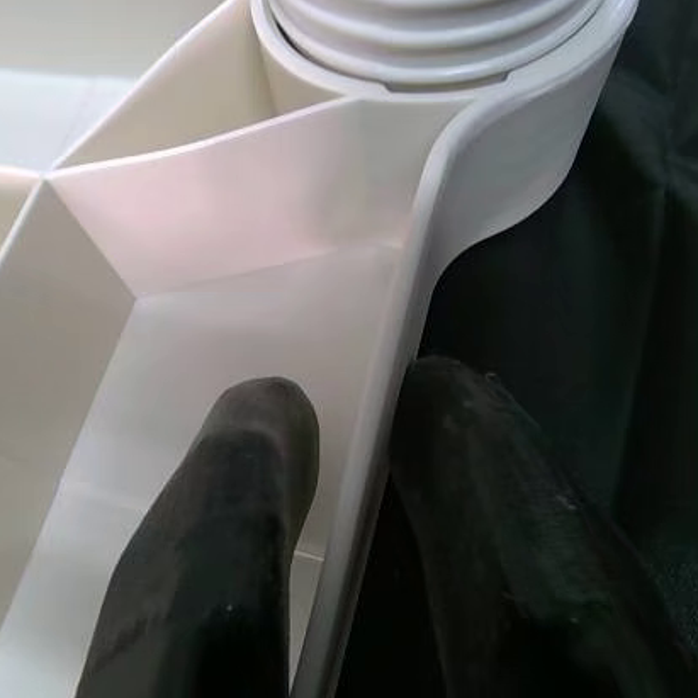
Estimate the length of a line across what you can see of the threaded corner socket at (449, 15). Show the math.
Physical size ≈ 4.6 cm
Opposite edges: (270, 15), (588, 15)
Size in pixels = 588 - 270 = 318 px
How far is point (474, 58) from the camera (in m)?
0.094
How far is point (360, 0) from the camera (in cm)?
9.1
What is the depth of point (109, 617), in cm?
6.1
